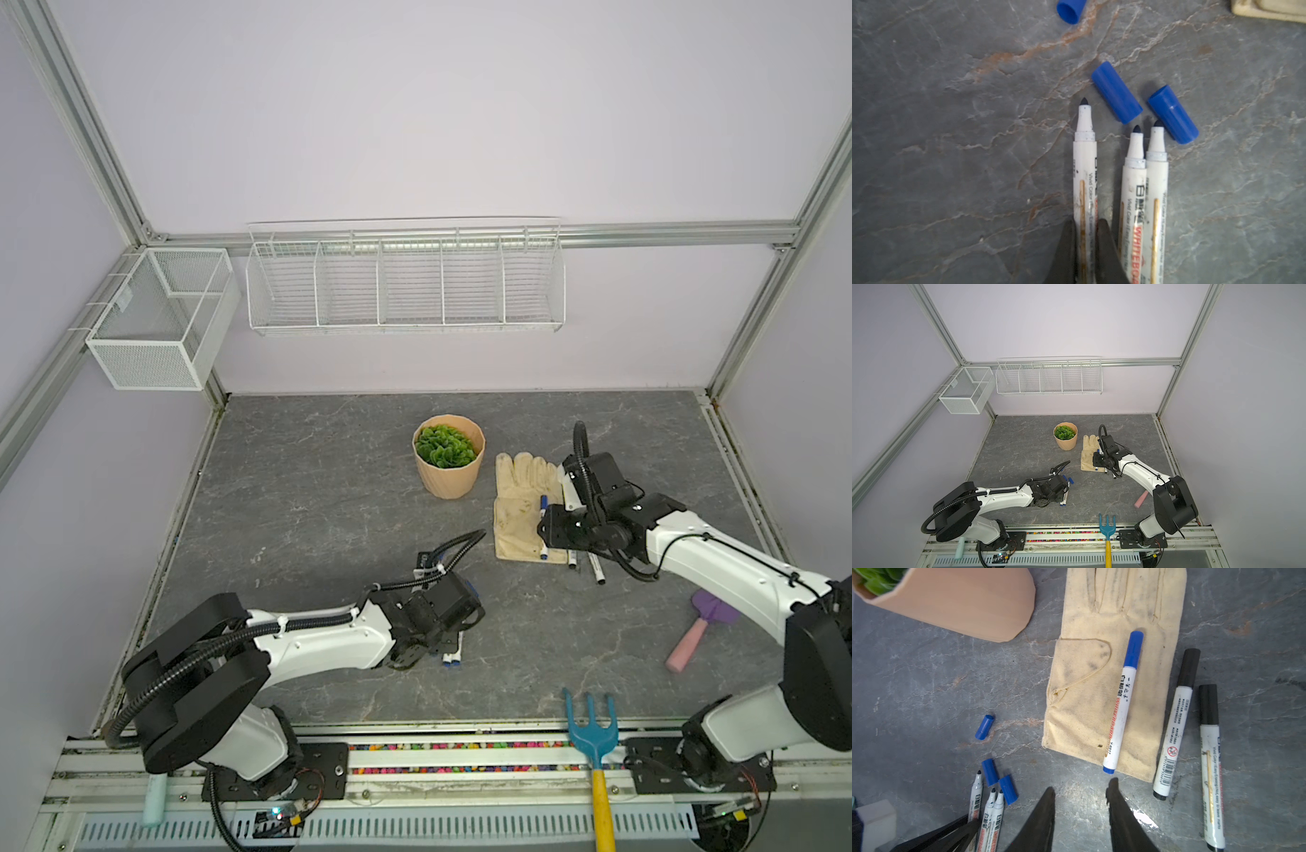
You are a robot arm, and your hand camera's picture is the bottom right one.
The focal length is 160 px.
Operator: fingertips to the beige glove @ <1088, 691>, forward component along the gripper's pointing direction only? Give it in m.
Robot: Around 0.112 meters to go.
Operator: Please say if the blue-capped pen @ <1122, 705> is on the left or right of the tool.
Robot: Right, no doubt.
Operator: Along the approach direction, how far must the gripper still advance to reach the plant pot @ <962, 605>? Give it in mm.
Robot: Roughly 105 millimeters ahead of the tips.
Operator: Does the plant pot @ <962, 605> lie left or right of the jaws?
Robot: Confirmed: left.
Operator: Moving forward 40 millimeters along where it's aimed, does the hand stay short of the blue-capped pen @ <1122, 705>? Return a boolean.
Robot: true
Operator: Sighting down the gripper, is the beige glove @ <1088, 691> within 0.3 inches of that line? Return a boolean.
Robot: false
